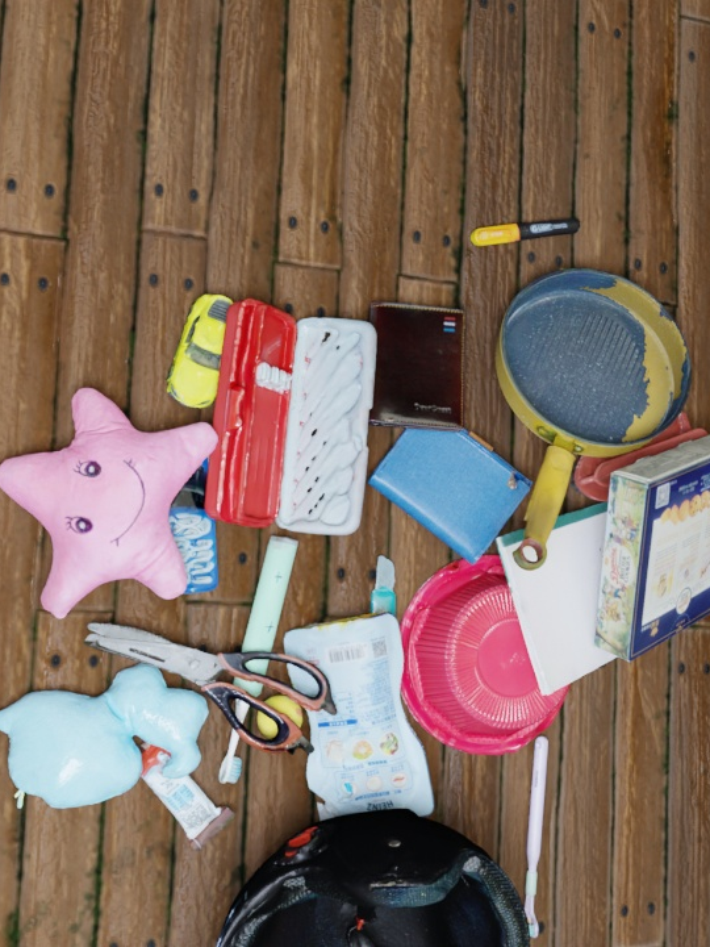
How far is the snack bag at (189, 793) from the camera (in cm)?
104.6
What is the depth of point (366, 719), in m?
1.079
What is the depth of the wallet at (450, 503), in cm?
115.7
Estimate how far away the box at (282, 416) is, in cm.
109.2
